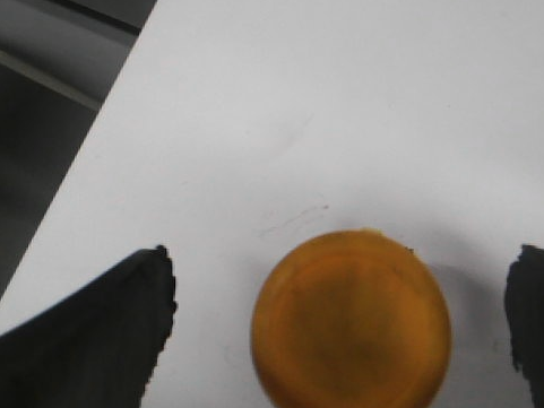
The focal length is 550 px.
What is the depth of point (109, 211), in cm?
19.3
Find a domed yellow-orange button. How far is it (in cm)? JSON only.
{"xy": [350, 327], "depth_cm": 10.4}
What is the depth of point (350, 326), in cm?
10.4
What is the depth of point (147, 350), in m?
0.103
